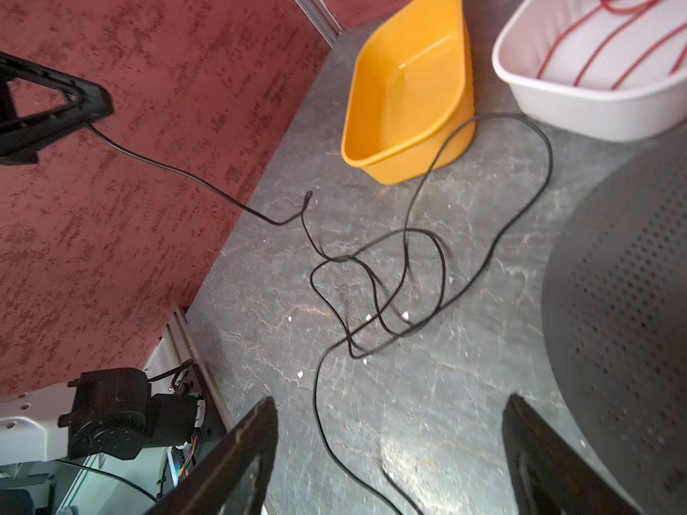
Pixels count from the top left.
<question>Determine, in the wrist camera frame, whether the TCP must shift up or down to point straight at the yellow tray seen at <411, 88>.</question>
<answer>up</answer>
<question>What planar move lines the claw up with the white plastic tray seen at <655, 99>, no forward motion in centimeters? Digits only. Use signs: + is left and down.</question>
<answer>-18.3, -8.5</answer>
<question>For alignment with the yellow tray seen at <411, 88>, what lateral step should the arm take in centimeters? Digits only. Positive means left.</question>
<answer>-4.5</answer>
